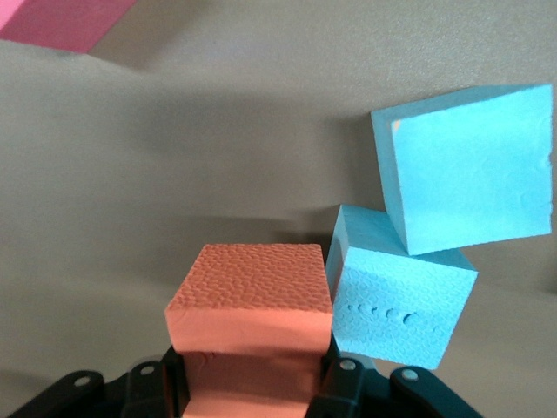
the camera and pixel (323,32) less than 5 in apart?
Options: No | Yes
No
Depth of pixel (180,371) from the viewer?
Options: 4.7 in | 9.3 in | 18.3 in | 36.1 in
4.7 in
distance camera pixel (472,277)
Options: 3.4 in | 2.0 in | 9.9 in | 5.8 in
5.8 in
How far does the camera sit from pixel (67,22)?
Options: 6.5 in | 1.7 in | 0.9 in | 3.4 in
6.5 in
